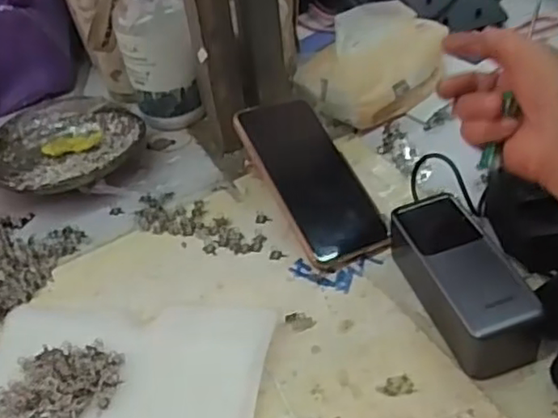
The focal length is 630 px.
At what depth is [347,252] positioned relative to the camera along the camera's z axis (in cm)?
50.4

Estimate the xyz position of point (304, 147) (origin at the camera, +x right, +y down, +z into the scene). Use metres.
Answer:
(0.022, -0.052, 0.538)

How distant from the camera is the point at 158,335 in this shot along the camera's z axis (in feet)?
1.501

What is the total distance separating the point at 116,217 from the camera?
1.873ft

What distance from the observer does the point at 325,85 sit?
1.976ft

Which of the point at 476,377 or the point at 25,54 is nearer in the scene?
the point at 476,377

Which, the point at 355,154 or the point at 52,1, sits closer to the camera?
the point at 355,154

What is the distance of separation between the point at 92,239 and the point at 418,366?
0.971ft

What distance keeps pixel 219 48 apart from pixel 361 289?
230mm

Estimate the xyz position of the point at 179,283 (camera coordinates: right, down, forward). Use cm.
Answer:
(-7.9, 5.9, 50.3)

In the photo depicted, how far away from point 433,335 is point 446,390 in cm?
4.4

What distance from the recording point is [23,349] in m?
0.460

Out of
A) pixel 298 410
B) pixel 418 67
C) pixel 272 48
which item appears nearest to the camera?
pixel 298 410

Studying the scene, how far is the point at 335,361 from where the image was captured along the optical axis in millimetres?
439

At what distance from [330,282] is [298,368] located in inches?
3.05

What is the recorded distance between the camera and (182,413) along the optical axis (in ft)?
1.344

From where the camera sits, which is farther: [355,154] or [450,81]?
[355,154]

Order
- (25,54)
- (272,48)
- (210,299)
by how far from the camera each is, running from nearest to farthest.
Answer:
(210,299)
(272,48)
(25,54)

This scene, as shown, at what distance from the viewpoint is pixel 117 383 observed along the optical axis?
435mm

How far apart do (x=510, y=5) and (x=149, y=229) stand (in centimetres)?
51.2

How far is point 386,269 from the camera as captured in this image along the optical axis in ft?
1.630

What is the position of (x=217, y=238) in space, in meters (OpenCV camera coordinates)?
(-0.052, 0.025, 0.532)

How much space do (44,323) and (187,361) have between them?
12.2 cm
